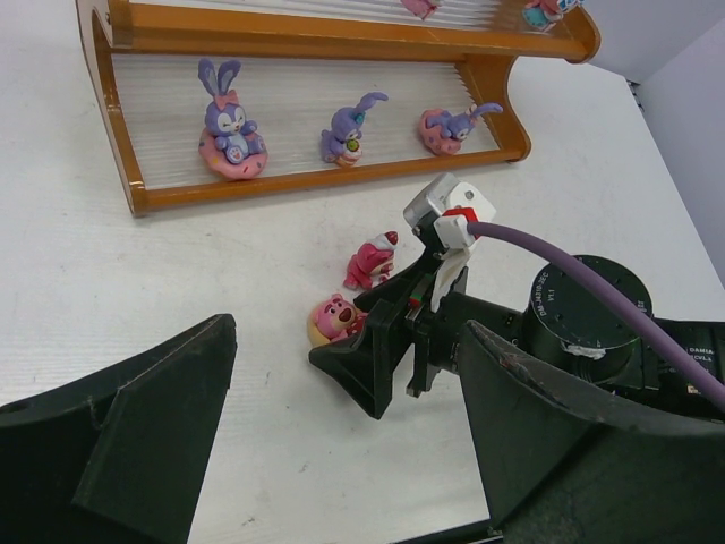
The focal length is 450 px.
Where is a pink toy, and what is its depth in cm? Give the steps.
Location: (370, 261)
Endpoints: (352, 256), (391, 263)
Size in pixels = √((391 - 352)² + (263 - 256)²) = 40 px
Actual size ≈ 3.6 cm
Depth = focal length × actual size / size in pixels = 450 × 3.6 / 40 = 40.5 cm
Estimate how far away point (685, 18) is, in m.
0.79
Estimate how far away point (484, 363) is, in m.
0.12
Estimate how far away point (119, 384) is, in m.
0.09
